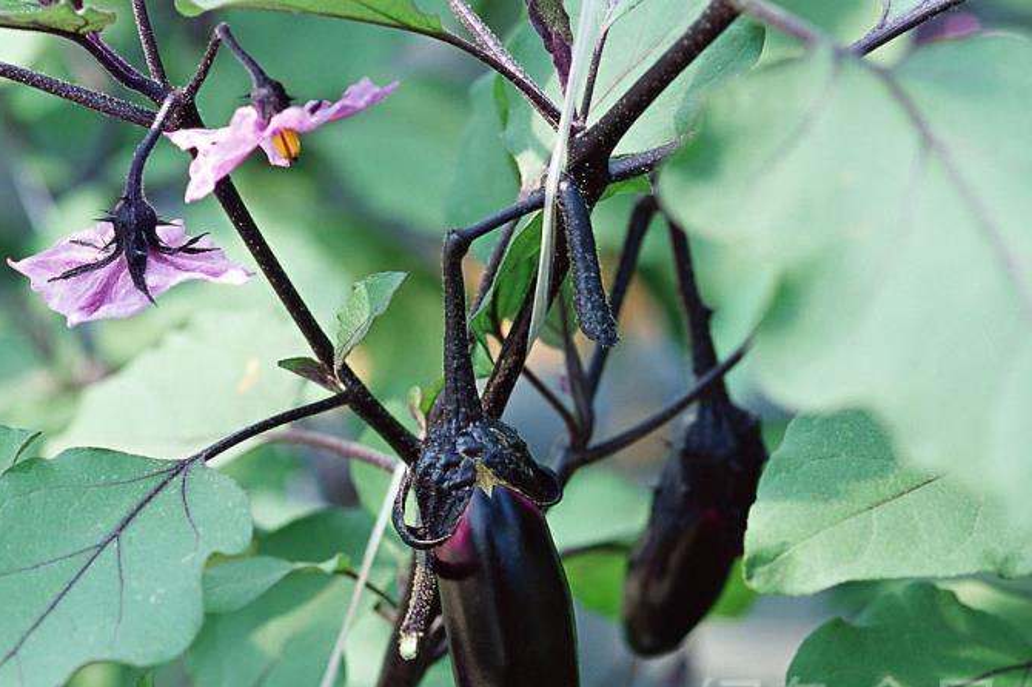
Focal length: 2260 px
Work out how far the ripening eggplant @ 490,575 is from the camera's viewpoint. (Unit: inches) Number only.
18.9
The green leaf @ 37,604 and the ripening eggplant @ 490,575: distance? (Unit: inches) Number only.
3.8
